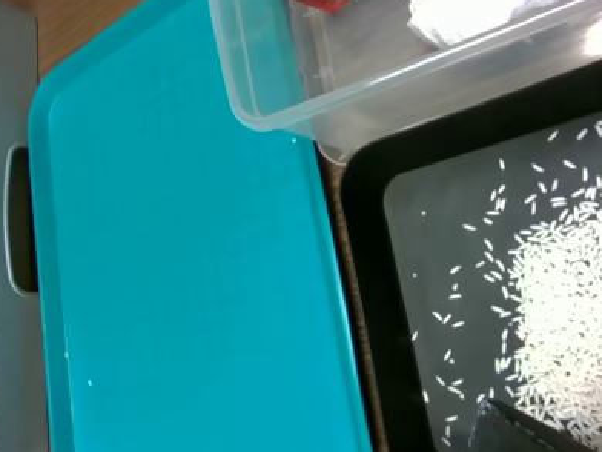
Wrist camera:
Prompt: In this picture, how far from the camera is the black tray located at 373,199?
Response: The depth is 30.3 cm.

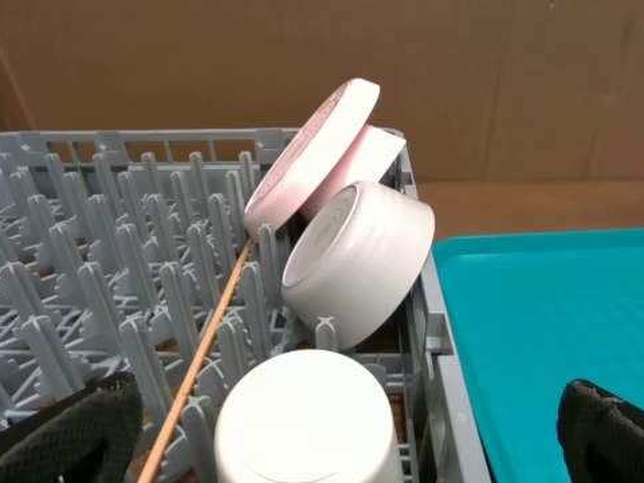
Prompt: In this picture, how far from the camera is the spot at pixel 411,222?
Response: The depth is 25.3 cm.

